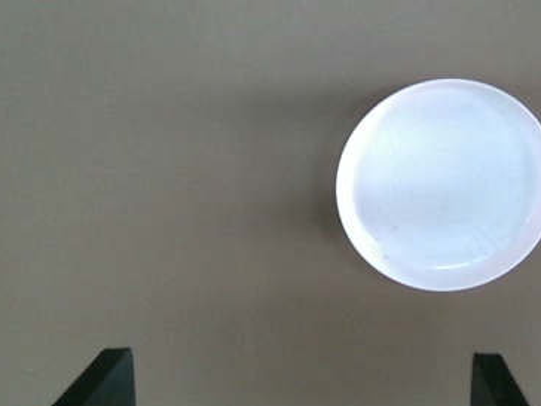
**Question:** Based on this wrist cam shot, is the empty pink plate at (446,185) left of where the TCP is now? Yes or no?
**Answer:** no

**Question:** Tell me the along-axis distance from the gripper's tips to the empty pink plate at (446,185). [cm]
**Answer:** 33.6

